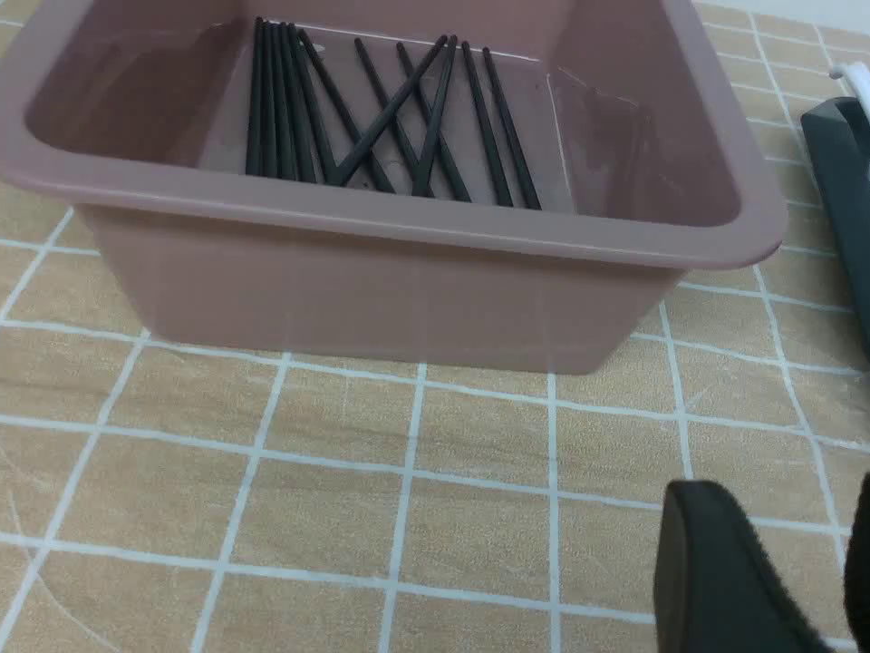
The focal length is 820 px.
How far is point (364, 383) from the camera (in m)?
0.29
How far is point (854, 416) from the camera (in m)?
0.33
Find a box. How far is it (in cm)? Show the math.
Pixel: (397, 281)
Edge pixels: (22, 187), (778, 187)
Apparent size = 778 - 22 = 756 px
Actual size ~ 21.2 cm
Distance from the camera = focal length * actual size / apparent size = 820 * 21.2 / 756 = 23.0 cm
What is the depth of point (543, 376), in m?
0.31
